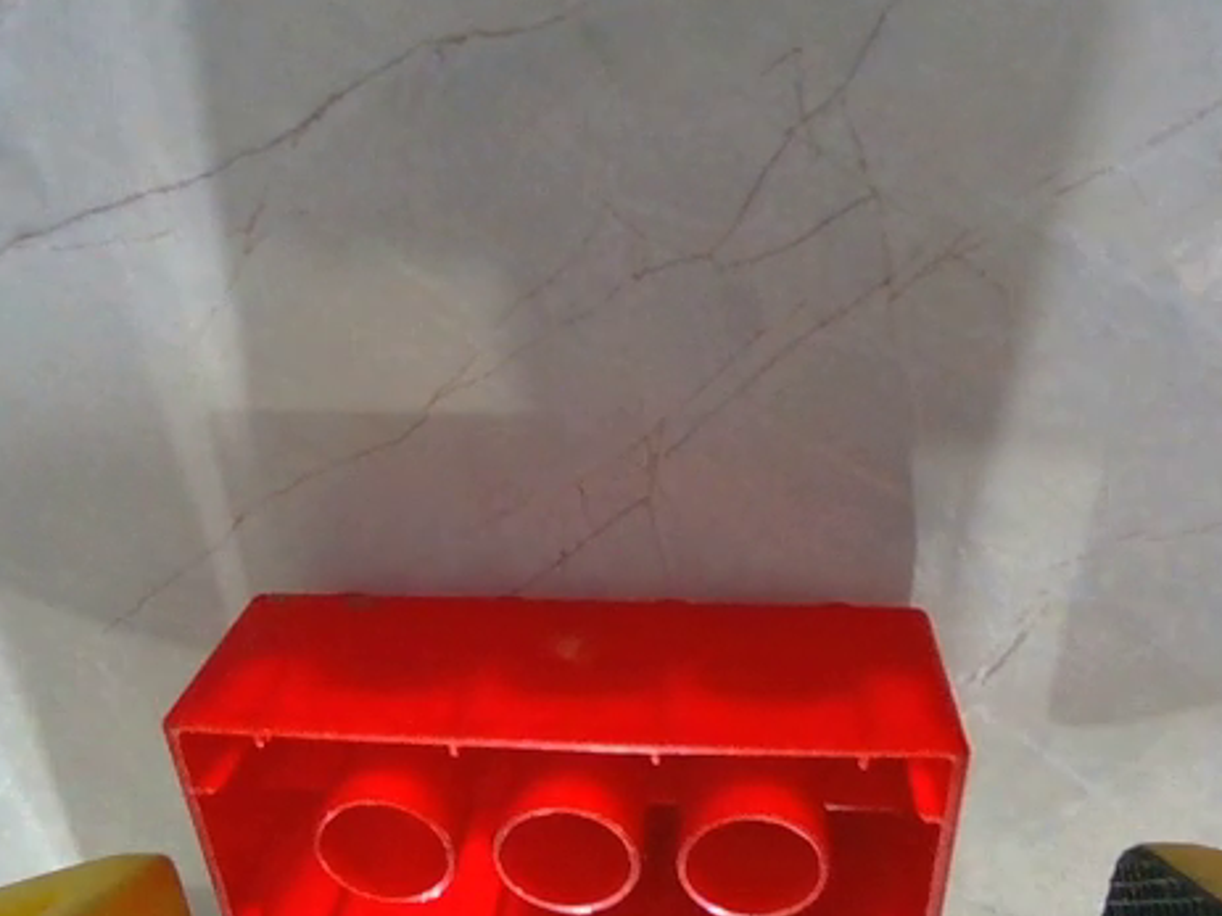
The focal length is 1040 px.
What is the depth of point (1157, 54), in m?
0.076
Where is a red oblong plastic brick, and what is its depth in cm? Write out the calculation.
Position in the image: (658, 801)
Endpoints: (186, 786), (956, 810)
Size in pixels = √((956 - 186)² + (810 - 786)²) = 770 px
Real size ≈ 6.3 cm
Distance = focal length · real size / size in pixels = 1040 · 6.3 / 770 = 8.5 cm
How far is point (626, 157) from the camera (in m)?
0.083
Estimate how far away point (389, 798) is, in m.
0.087
